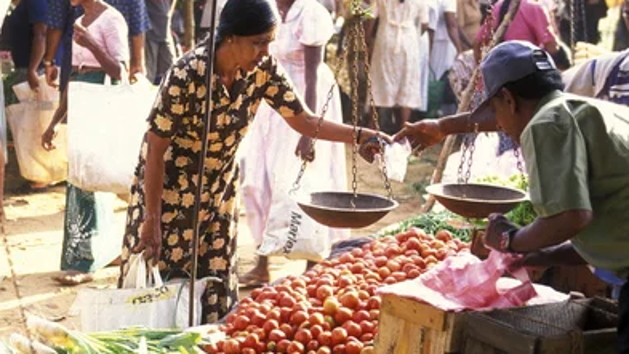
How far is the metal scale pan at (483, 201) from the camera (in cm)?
434.6
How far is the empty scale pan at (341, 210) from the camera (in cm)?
415.2
